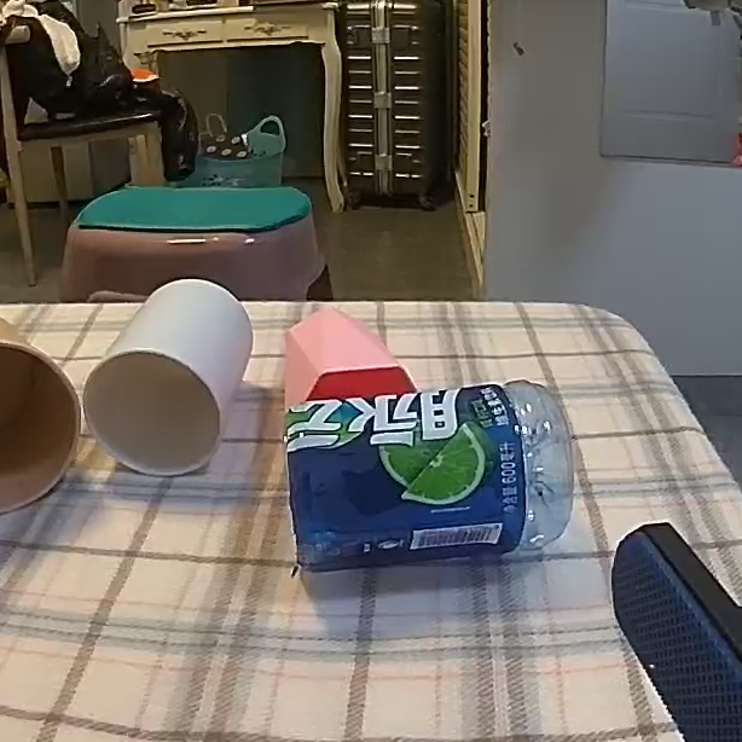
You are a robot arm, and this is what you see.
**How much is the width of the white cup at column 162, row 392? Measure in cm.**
around 6.2 cm

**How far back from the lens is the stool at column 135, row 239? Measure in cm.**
around 88.5 cm

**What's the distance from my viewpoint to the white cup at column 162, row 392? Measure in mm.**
around 349 mm

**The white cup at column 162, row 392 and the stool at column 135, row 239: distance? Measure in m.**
around 0.567 m

